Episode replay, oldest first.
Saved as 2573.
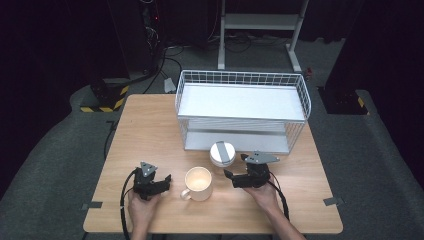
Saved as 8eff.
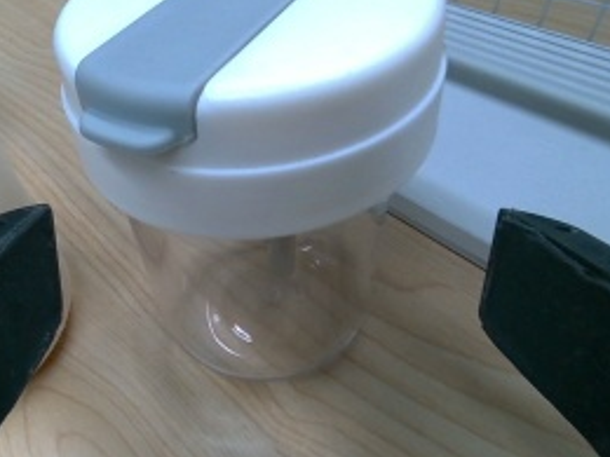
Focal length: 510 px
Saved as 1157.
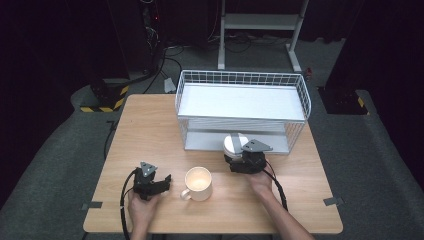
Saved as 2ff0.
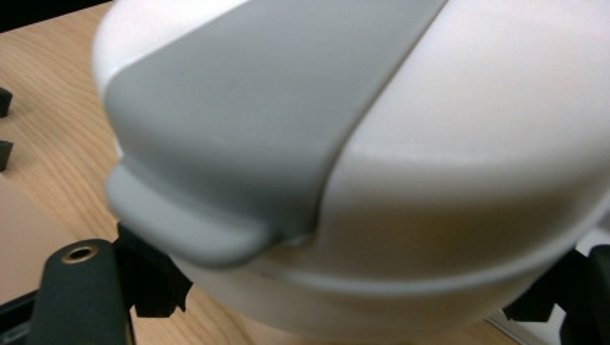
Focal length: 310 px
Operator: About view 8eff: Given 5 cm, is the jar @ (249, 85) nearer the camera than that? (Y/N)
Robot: N.
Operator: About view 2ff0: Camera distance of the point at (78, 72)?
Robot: Around 30.4 cm.
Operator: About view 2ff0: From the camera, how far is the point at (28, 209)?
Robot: Roughly 19.5 cm.
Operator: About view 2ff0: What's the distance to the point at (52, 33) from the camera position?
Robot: Depth: 36.5 cm.
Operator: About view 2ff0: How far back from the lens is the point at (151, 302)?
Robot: The depth is 7.8 cm.
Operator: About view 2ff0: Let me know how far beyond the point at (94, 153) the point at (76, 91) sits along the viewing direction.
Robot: The gap is 5.5 cm.
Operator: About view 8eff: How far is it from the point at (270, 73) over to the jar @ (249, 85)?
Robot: Looks like 0.5 cm.
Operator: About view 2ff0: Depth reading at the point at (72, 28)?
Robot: Estimated at 37.4 cm.
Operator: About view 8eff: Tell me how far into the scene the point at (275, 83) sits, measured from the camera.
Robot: Looks like 8.5 cm.
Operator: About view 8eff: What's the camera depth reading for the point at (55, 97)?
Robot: Roughly 28.1 cm from the viewpoint.
